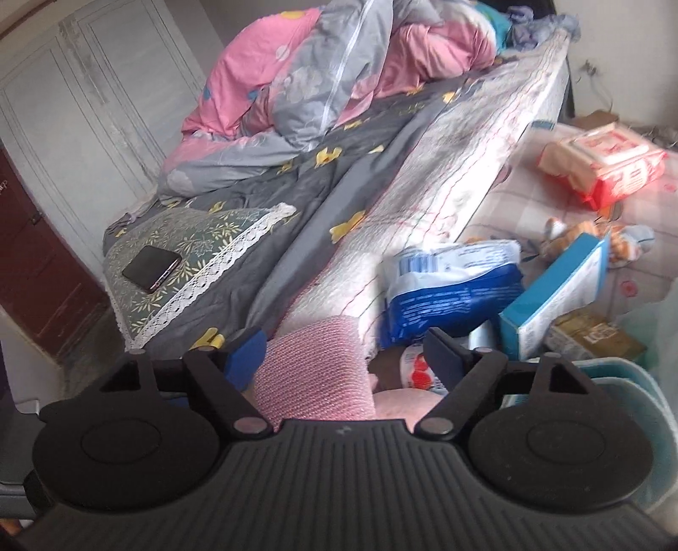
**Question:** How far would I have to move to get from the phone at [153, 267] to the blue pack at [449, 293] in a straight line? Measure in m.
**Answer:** 0.441 m.

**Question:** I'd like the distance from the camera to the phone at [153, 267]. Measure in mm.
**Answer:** 445 mm.

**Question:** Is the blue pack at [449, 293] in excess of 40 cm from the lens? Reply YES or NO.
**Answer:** NO.

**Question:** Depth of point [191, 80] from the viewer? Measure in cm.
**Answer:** 212.5 cm.

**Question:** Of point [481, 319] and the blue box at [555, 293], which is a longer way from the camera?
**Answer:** Point [481, 319].

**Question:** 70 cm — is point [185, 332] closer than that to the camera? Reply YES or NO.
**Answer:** YES.

